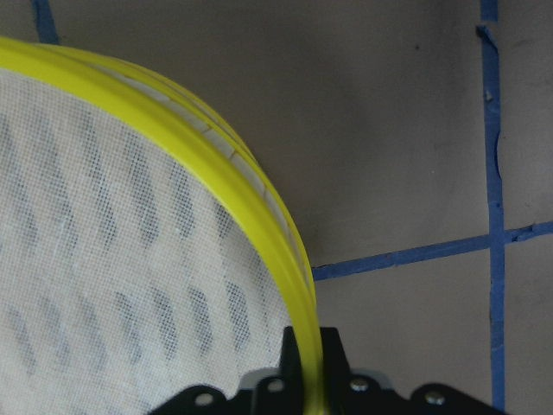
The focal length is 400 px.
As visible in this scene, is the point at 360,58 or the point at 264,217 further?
the point at 360,58

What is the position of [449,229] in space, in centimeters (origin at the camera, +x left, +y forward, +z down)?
(-11.0, 25.8, 1.4)

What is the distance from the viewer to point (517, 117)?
24.2 cm

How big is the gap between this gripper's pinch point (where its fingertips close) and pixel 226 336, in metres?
0.033

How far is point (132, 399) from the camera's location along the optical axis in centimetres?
16.9

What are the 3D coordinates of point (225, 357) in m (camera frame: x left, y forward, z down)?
(0.021, 0.162, 0.060)

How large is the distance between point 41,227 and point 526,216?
272 millimetres

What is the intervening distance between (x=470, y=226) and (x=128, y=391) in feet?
0.713

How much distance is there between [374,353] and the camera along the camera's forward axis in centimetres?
27.9

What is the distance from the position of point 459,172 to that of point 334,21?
0.117 meters

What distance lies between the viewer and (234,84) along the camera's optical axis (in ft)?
0.739

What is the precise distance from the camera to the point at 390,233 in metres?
0.256

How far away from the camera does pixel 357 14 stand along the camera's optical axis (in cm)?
22.0

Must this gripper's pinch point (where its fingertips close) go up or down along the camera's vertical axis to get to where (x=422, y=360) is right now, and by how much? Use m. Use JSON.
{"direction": "down", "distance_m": 0.051}

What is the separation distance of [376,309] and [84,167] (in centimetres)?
20.3

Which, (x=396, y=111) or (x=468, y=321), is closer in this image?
(x=396, y=111)

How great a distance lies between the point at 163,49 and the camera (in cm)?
21.8

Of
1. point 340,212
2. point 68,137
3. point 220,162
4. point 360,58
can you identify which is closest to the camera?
point 220,162

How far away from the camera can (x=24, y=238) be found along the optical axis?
150 mm

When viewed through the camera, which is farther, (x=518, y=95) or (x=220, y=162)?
(x=518, y=95)

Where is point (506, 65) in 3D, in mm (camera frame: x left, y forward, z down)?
(-133, 233, -83)

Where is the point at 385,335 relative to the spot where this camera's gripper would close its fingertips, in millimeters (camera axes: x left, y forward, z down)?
(-62, 116, 30)

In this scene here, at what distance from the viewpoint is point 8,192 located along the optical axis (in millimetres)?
144

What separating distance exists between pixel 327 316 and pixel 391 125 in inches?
5.08

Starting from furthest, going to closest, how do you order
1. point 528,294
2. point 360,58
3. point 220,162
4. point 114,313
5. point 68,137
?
point 528,294, point 360,58, point 114,313, point 68,137, point 220,162

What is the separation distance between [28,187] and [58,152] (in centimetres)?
1.8

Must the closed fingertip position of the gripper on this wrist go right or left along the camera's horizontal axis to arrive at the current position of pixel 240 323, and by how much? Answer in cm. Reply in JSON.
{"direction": "left", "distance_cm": 2.6}
